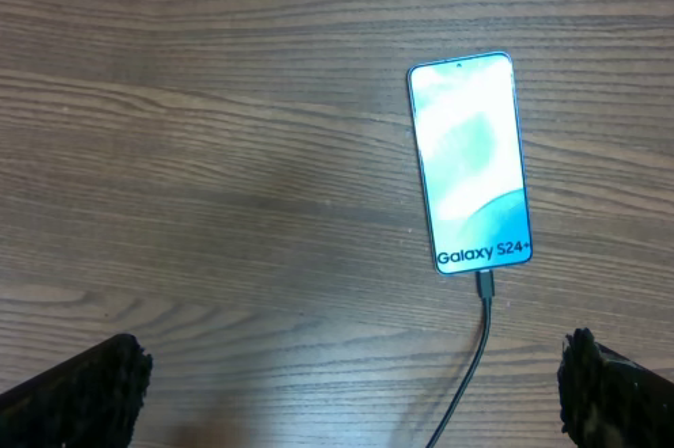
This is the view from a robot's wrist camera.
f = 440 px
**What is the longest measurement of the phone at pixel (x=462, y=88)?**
about 15.7cm

